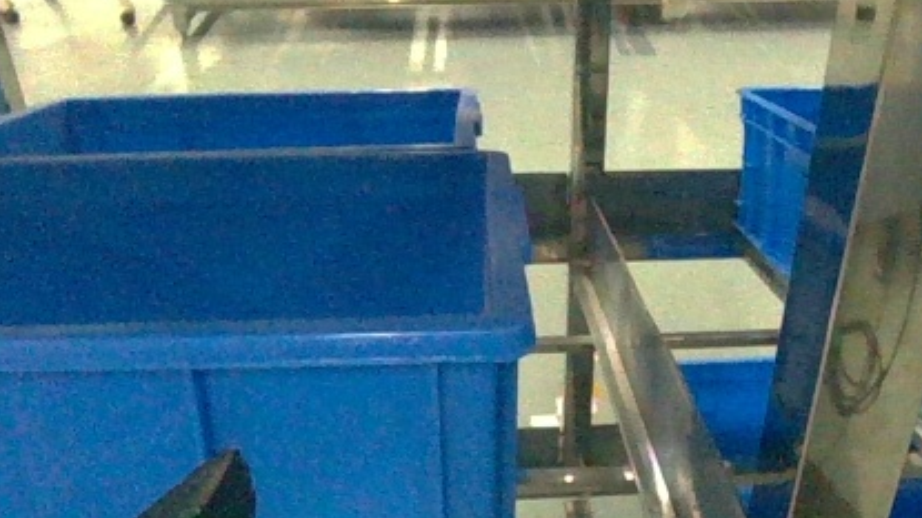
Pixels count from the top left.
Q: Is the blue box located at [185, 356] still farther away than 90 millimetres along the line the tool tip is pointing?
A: yes
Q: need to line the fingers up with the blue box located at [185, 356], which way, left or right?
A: left
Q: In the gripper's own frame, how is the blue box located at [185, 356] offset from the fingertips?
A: left 150 millimetres, down 142 millimetres, forward 209 millimetres
